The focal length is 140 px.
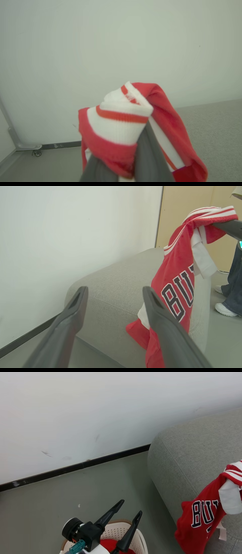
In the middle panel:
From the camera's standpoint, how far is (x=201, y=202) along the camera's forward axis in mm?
1531

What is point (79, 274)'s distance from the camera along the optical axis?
90.9cm

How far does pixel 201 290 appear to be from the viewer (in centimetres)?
56.4

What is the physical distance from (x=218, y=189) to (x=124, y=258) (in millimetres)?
1228

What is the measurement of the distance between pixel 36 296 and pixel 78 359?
370mm

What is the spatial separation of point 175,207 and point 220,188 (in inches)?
18.65

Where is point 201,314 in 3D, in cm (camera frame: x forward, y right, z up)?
(44.6, 25.7, -12.1)

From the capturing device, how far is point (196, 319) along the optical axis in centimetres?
41.2

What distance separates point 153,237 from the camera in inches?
73.59

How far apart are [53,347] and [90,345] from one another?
555mm

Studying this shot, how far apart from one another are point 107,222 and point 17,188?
594 millimetres

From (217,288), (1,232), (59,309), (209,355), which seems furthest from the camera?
(217,288)

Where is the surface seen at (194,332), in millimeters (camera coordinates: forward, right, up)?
(384, 200, -151)

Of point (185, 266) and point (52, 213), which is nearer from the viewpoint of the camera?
point (185, 266)

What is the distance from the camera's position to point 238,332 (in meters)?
0.801

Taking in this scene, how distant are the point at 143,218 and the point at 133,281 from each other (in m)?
1.151

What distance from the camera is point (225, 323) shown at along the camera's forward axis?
34.33 inches

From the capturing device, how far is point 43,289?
724mm

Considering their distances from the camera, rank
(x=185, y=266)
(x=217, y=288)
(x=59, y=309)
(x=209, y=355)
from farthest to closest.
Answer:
1. (x=217, y=288)
2. (x=59, y=309)
3. (x=209, y=355)
4. (x=185, y=266)

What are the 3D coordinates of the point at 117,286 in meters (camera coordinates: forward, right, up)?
(0.531, -0.016, -0.037)

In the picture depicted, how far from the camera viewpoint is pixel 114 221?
1.075 metres

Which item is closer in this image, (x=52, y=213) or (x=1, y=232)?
(x=1, y=232)

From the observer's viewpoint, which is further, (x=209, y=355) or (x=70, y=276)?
(x=70, y=276)
